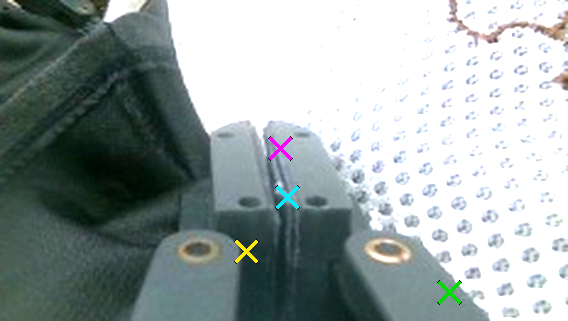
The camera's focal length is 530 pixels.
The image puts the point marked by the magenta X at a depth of 9.5 cm.
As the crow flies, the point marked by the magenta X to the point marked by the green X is 4.0 cm.
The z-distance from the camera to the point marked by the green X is 6.6 cm.
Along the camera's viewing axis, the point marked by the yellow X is 7.9 cm out.
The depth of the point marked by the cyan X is 8.3 cm.
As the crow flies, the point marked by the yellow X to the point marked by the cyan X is 1.1 cm.
